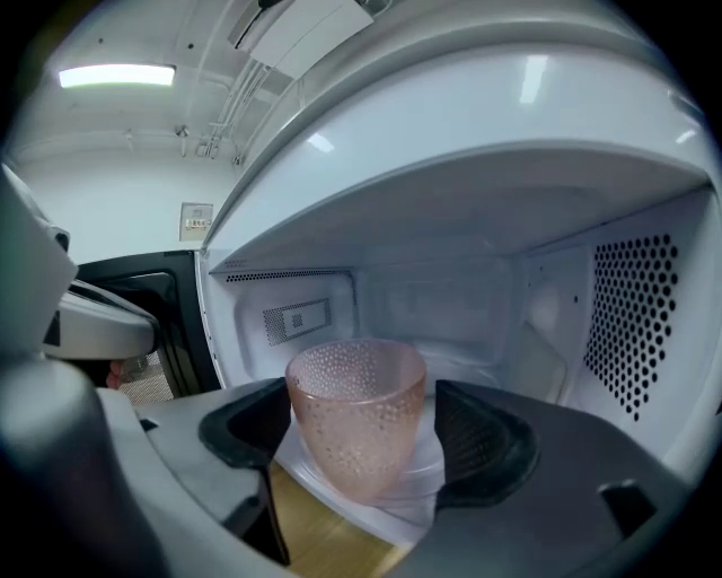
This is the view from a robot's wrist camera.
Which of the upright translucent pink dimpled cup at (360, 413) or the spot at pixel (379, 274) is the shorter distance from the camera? upright translucent pink dimpled cup at (360, 413)
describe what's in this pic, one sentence A wide-angle view from a gripper with dark padded jaws around a translucent pink cup at the opening of a white microwave, with its door open on the left.
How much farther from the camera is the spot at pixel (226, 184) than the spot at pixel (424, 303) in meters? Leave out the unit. 1.541
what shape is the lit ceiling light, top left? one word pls Rectangular
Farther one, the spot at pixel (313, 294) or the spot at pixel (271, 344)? spot at pixel (313, 294)
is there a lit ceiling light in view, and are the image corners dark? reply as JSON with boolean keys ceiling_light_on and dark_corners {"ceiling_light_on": true, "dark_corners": true}
